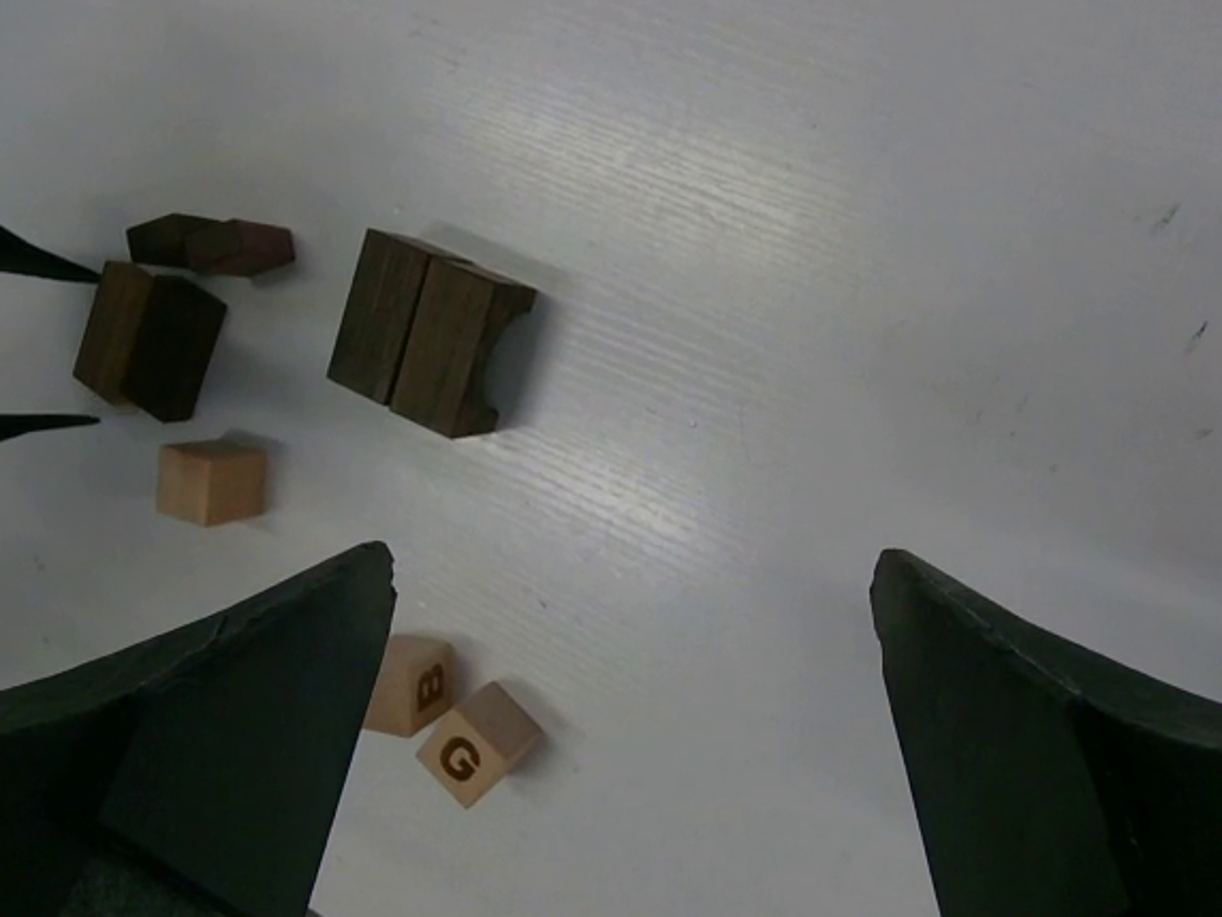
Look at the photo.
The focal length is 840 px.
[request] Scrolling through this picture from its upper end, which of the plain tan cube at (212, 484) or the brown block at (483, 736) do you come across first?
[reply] the plain tan cube
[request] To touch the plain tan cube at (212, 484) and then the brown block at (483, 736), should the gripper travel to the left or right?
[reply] right
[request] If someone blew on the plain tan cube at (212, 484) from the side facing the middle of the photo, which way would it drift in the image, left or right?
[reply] left
